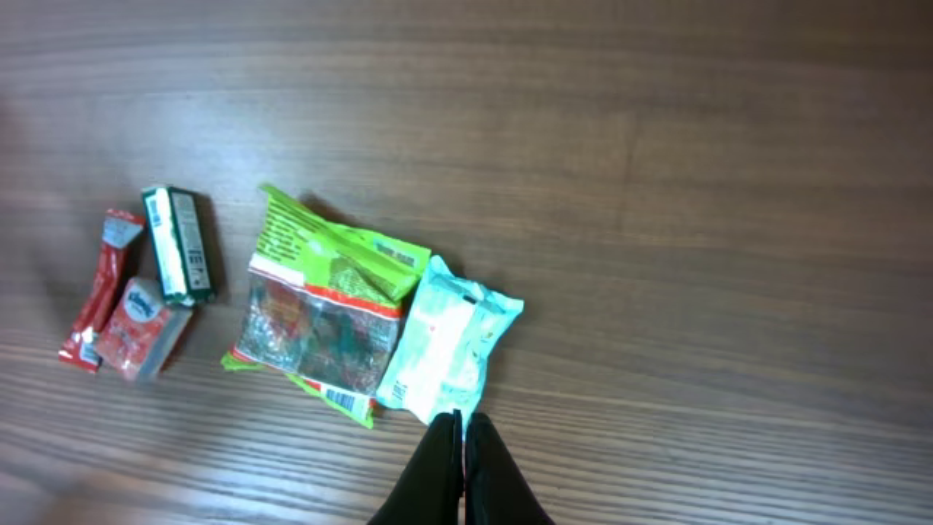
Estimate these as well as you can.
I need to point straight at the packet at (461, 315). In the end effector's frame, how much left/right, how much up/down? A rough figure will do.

2 millimeters to the left, 109 millimeters down

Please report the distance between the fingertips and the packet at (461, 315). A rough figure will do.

Approx. 252 millimeters

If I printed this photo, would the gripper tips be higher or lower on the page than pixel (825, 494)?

Higher

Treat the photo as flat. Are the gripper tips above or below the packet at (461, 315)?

Below

